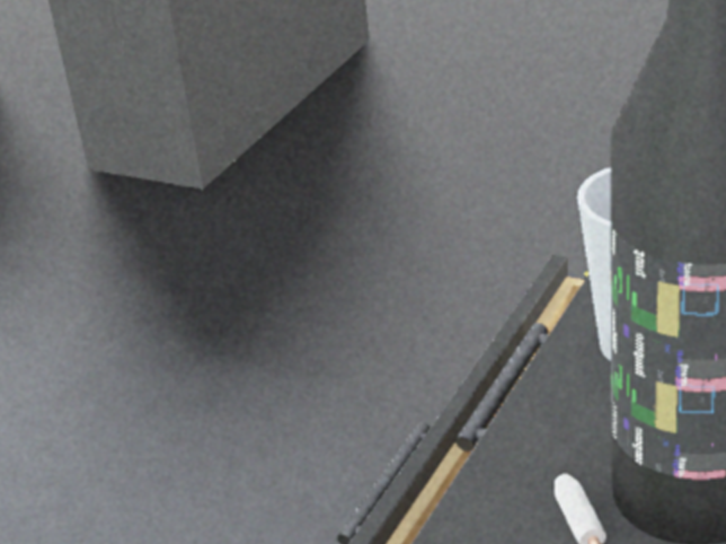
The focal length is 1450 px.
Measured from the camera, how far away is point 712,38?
0.53m

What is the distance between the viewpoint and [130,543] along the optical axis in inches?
86.38

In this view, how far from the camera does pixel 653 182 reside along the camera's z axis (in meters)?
0.55

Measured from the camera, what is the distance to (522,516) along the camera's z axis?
0.67 m

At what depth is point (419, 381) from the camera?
245.8 cm

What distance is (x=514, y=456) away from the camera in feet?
2.32
